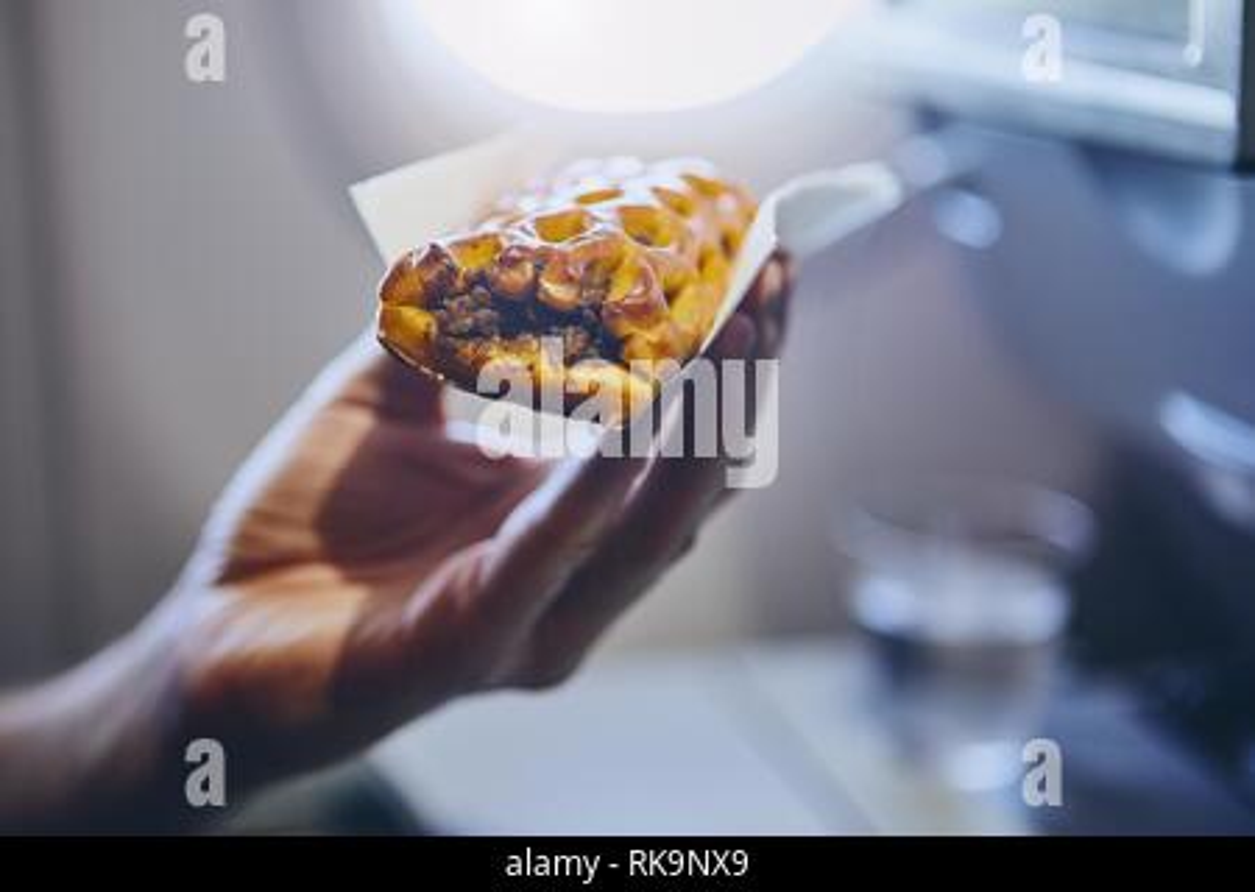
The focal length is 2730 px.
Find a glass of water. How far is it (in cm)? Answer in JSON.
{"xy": [963, 614], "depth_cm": 87.3}
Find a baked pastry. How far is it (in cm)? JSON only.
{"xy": [575, 282], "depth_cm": 69.6}
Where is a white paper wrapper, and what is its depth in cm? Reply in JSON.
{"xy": [531, 154], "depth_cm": 73.3}
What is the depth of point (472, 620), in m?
0.730
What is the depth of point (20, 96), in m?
0.729
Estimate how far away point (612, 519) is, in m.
0.724
